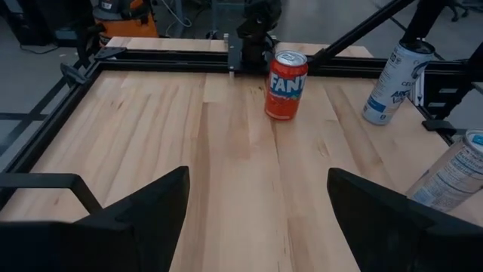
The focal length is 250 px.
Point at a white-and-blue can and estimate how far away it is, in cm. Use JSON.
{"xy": [411, 56], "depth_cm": 38.8}
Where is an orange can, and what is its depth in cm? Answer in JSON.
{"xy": [289, 66], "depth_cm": 40.1}
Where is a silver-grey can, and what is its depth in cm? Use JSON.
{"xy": [450, 182], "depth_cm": 30.1}
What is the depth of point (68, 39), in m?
2.430
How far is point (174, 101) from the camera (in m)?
0.511
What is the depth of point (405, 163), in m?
0.425
